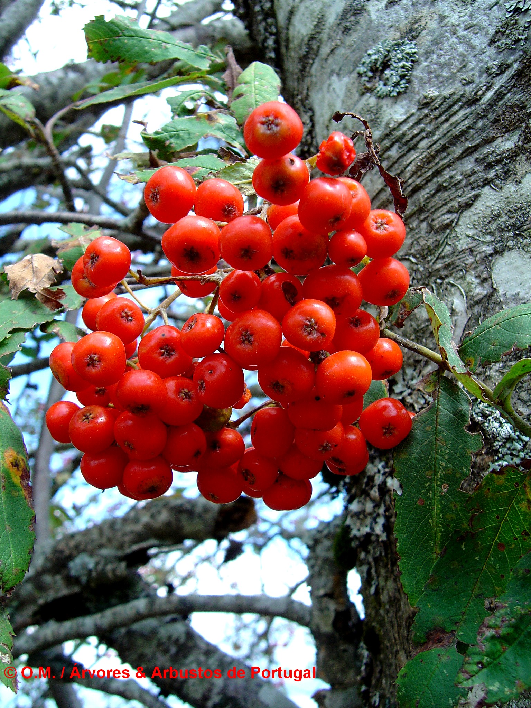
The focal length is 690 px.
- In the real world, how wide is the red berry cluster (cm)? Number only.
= 5.6
